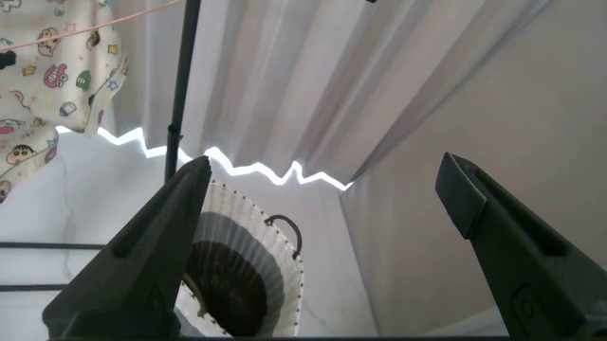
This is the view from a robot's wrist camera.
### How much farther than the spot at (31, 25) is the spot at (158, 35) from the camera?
Estimated 57 centimetres.

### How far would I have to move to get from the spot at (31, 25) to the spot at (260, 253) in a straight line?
Estimated: 82 centimetres.

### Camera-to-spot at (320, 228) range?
The camera is 155 centimetres from the spot at (320, 228).

